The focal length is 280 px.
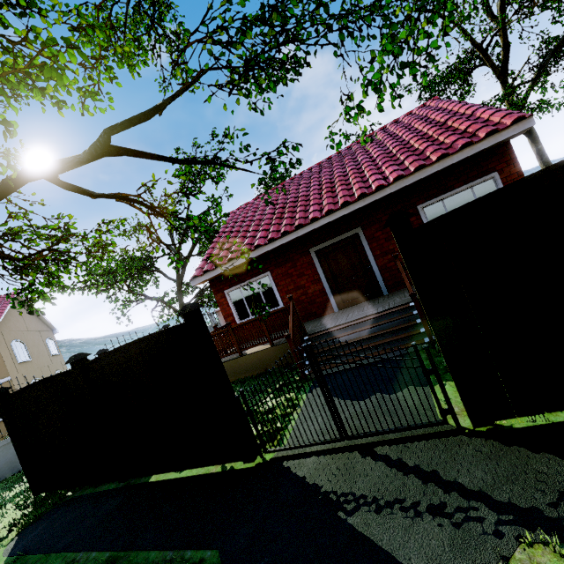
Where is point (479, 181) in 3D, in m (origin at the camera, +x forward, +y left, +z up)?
(7.49, -5.25, 2.66)

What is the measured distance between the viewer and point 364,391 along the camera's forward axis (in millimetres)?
5047

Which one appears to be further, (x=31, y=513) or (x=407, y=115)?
(x=407, y=115)

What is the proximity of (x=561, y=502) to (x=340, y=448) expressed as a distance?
7.44ft

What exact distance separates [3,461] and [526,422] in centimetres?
1412

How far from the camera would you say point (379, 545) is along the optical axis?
2.46 meters

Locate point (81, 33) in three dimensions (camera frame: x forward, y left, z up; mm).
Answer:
(6227, 4427, 5477)

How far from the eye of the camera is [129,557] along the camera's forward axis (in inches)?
139

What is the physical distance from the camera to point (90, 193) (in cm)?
221

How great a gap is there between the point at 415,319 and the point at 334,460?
12.2 ft

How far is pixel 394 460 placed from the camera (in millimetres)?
3318

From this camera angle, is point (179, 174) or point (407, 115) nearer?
point (179, 174)

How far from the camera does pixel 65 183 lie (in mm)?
2154

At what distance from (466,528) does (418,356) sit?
160 centimetres

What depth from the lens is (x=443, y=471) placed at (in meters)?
2.92

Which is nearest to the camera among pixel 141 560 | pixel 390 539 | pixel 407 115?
pixel 390 539

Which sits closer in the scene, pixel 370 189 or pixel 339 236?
pixel 370 189

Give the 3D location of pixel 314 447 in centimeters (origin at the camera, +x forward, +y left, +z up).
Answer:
(417, -48, -244)

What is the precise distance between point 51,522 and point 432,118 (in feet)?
48.0

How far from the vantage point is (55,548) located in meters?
4.35

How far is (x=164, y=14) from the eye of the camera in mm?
9102

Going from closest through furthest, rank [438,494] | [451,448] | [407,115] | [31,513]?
1. [438,494]
2. [451,448]
3. [31,513]
4. [407,115]

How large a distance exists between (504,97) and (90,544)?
20.6 meters
